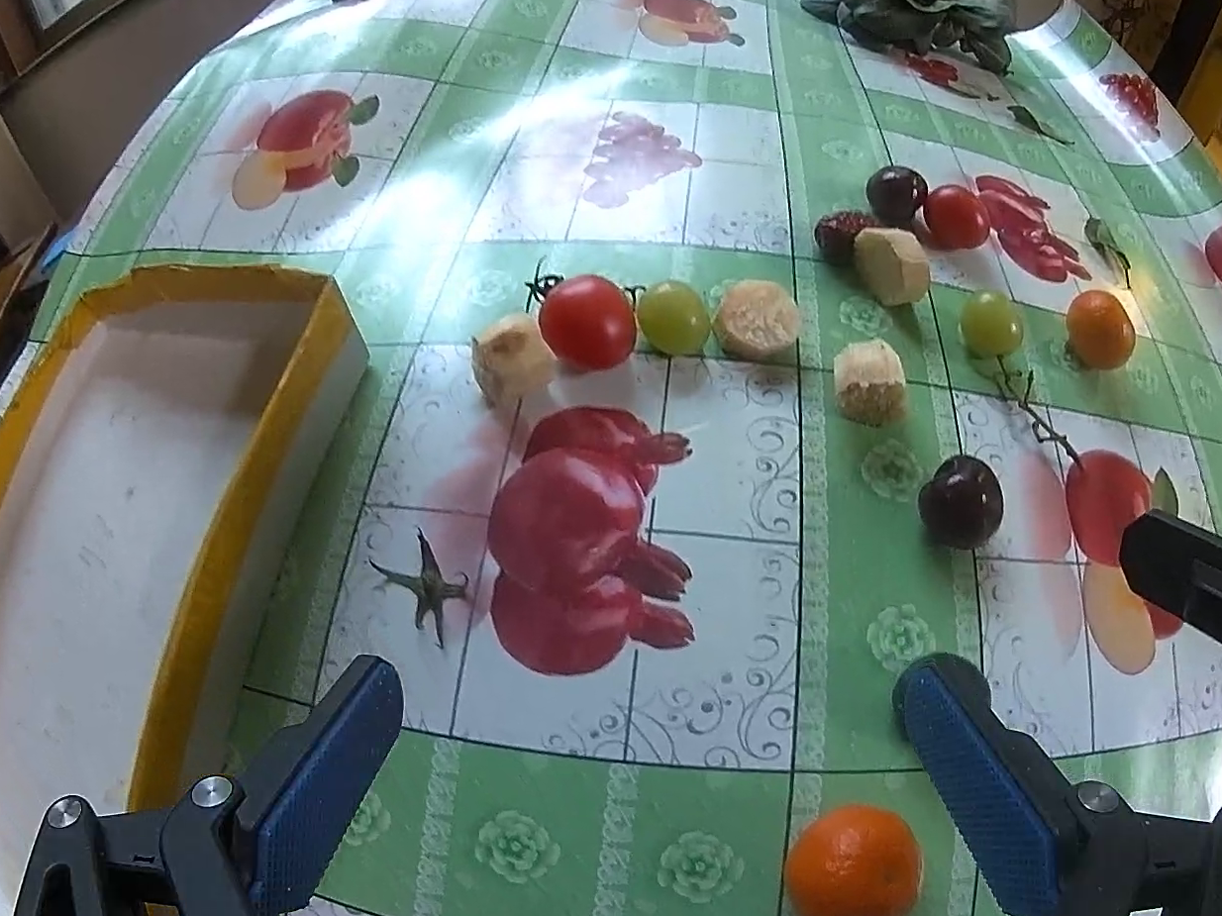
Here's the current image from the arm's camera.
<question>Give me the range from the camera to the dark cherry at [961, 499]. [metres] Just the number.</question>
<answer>0.17</answer>
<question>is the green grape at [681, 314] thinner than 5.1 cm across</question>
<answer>Yes.</answer>
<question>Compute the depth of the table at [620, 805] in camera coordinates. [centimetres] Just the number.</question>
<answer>15</answer>
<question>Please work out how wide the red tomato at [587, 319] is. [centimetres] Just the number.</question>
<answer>3</answer>
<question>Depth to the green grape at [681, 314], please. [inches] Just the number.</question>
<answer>8</answer>
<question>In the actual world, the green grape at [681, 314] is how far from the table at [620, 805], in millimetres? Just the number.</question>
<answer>154</answer>
